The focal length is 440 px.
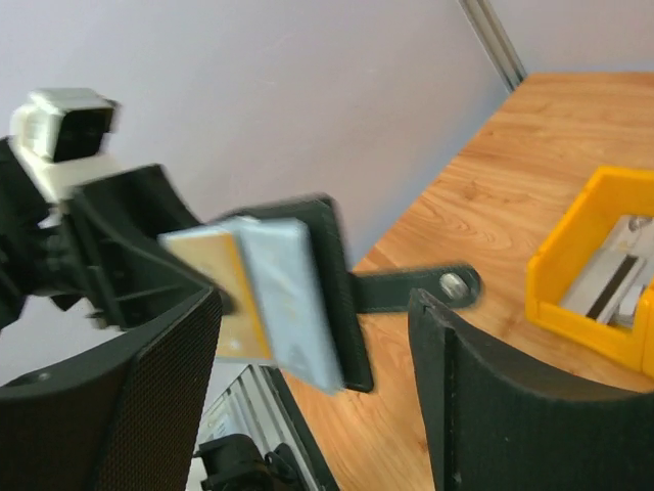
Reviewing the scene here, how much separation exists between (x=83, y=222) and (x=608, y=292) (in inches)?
18.76

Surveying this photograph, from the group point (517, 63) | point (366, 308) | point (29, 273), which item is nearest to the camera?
point (366, 308)

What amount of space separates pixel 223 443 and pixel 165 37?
52.9 cm

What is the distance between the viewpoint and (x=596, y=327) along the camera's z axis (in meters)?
0.402

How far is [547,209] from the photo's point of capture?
1.916 feet

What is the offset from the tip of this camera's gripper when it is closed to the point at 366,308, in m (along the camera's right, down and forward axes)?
(0.024, 0.013, 0.071)

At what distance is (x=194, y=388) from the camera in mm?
119

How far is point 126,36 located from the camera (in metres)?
0.581

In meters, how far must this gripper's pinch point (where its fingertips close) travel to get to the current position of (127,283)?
0.189

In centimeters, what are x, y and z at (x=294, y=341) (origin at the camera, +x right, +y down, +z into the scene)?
(-1.8, 5.3, 24.4)

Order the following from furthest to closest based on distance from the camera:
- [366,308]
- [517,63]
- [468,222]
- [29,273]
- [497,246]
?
[517,63]
[468,222]
[497,246]
[29,273]
[366,308]

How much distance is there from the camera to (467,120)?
2.718ft

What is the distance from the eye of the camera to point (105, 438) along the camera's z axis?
7.3cm

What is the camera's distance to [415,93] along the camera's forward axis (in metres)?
0.770

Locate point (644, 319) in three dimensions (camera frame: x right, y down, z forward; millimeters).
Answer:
(263, 61, 358)

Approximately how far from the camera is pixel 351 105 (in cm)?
73.2

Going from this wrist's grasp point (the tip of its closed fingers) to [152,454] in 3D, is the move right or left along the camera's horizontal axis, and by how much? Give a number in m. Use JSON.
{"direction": "left", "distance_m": 0.033}

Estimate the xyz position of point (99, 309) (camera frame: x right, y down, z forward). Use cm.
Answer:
(-15.2, 4.3, 29.4)

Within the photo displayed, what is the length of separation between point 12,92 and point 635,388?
30.24 inches

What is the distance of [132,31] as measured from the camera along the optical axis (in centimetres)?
58.2

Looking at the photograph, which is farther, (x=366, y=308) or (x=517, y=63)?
(x=517, y=63)

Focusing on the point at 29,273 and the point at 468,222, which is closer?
the point at 29,273

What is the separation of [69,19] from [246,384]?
2.008 ft

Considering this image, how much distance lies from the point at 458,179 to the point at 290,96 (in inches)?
12.32

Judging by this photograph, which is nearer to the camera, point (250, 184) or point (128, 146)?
point (128, 146)

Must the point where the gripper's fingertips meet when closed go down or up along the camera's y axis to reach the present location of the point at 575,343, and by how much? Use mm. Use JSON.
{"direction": "down", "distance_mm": 83}

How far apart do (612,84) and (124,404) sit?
78.0 centimetres
